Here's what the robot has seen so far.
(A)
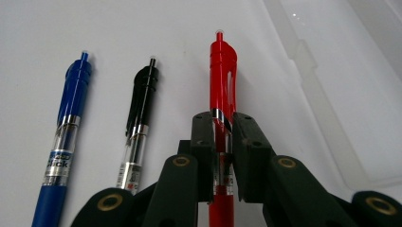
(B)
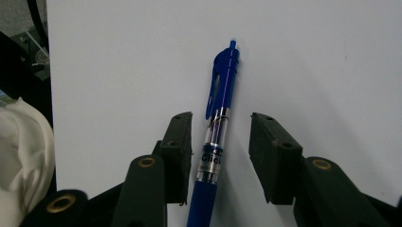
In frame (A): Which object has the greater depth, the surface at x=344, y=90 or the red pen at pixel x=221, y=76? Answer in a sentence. Depth comparison of the surface at x=344, y=90 and the red pen at pixel x=221, y=76: the farther is the surface at x=344, y=90.
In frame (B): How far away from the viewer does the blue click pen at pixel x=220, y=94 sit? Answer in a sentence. The blue click pen at pixel x=220, y=94 appears at a camera distance of 12.5 cm.
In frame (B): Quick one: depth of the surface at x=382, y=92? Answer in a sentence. The surface at x=382, y=92 has a depth from the camera of 12.3 cm.
